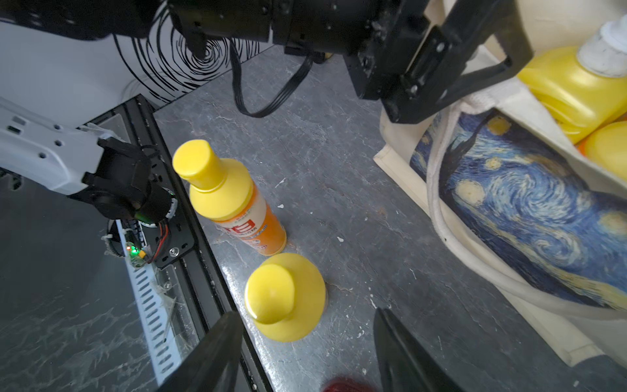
| the yellow pump bottle at [227, 199] lateral position vs fingertips | 0.07 metres left |
| the yellow pump bottle at [227, 199] depth along approach from the fingertips | 0.09 metres |
